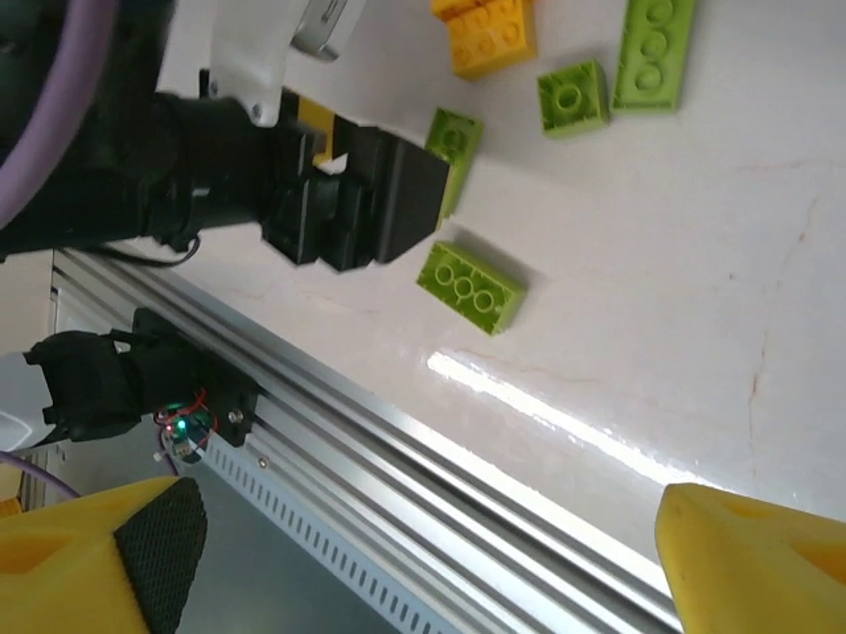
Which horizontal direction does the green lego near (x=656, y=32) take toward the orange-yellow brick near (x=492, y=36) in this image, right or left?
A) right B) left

B

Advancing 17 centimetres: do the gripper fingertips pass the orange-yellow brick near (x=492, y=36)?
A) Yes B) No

B

